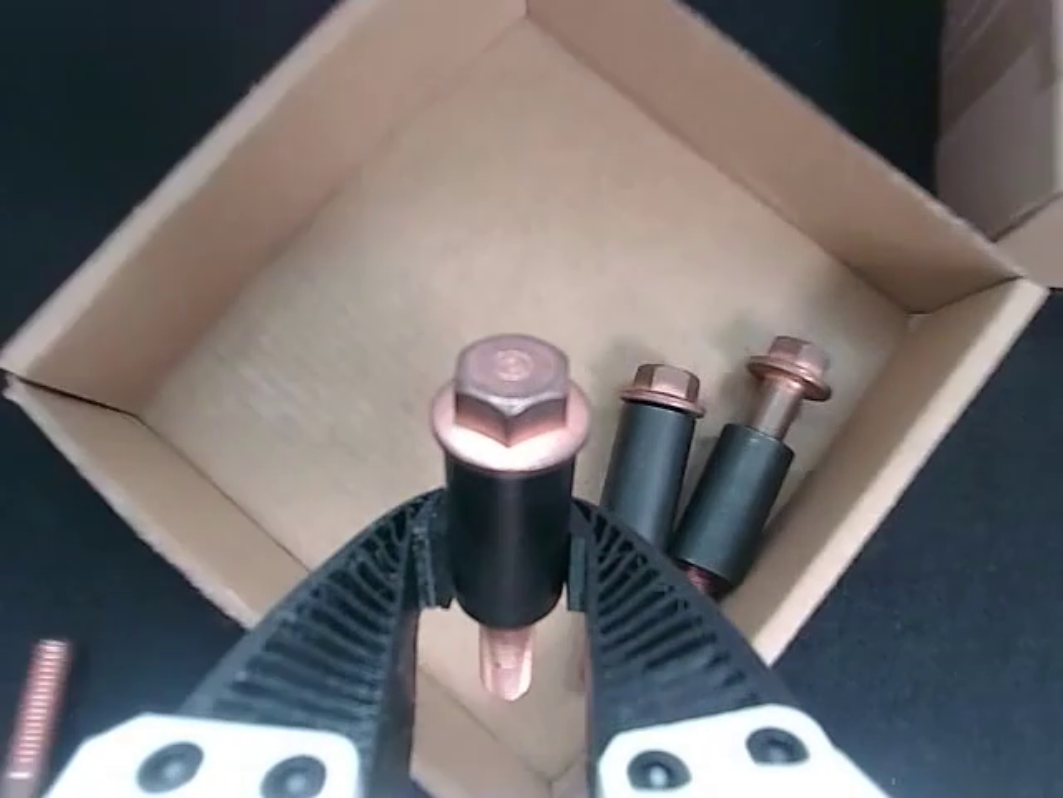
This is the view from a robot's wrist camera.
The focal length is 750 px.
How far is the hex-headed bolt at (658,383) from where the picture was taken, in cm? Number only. 18.2
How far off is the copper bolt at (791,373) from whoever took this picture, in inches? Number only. 7.2
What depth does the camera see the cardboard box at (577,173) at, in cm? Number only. 21.2
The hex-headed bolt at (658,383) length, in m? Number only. 0.016
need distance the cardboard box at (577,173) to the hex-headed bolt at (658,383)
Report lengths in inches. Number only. 2.7
